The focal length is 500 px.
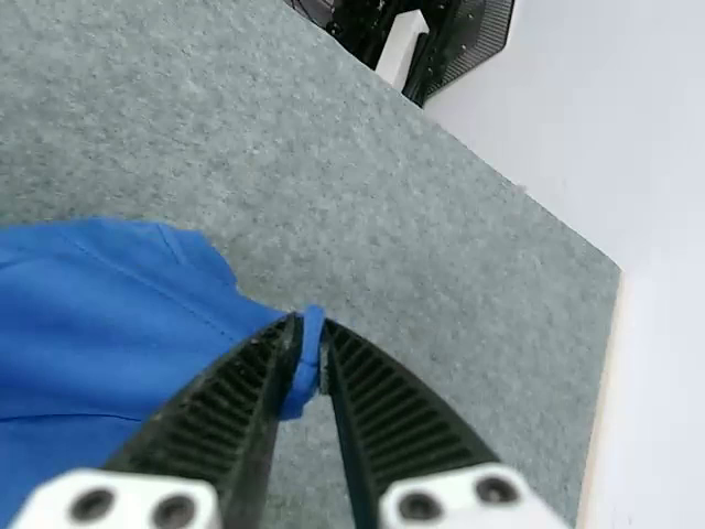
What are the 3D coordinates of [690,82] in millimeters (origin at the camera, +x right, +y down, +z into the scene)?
(394, -201, 573)

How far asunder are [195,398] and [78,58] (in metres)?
0.305

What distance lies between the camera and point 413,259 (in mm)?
419

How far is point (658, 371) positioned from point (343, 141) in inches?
14.83

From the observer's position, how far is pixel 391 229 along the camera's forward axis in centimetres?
41.2

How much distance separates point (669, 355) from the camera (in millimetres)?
485

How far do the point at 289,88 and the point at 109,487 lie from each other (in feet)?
1.166

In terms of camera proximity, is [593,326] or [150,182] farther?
[593,326]

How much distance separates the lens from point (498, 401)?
0.441m

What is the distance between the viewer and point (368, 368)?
113mm

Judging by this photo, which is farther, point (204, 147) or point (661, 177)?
point (661, 177)

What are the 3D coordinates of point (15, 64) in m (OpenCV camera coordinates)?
(-0.201, -0.117, 0.303)

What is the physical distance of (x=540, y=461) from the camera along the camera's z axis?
0.454 m

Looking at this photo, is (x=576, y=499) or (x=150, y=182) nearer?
(x=150, y=182)

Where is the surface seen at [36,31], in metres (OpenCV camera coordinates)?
(-0.193, -0.141, 0.312)

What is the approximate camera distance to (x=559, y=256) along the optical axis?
504mm

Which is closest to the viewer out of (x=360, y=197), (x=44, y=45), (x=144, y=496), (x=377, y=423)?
(x=144, y=496)

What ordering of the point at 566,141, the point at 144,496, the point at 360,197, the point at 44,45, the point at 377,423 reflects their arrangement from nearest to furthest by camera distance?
1. the point at 144,496
2. the point at 377,423
3. the point at 44,45
4. the point at 360,197
5. the point at 566,141

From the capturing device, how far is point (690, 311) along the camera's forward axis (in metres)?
0.485

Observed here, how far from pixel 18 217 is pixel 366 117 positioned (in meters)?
0.260

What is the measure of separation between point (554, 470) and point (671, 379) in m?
0.142

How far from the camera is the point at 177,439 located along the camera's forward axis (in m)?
0.089

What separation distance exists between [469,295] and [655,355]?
0.211 metres
